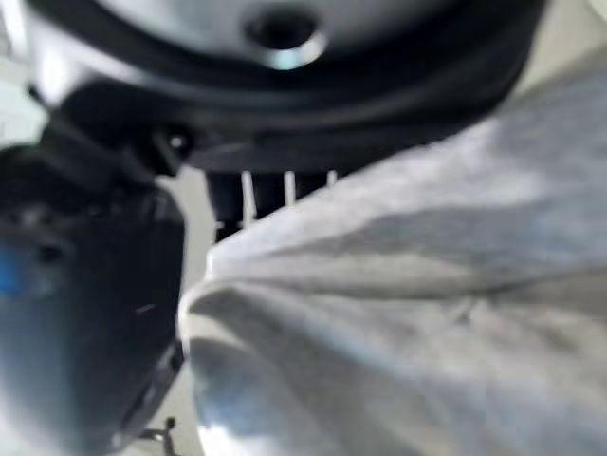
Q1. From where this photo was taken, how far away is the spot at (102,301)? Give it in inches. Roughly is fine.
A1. around 2 inches

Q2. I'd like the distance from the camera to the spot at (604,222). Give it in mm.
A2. around 72 millimeters

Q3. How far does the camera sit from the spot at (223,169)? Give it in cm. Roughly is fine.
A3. around 7 centimeters

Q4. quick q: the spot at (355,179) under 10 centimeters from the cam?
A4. yes

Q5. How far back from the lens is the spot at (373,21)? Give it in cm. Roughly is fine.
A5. around 4 centimeters

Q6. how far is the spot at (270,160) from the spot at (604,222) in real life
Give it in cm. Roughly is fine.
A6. around 9 centimeters

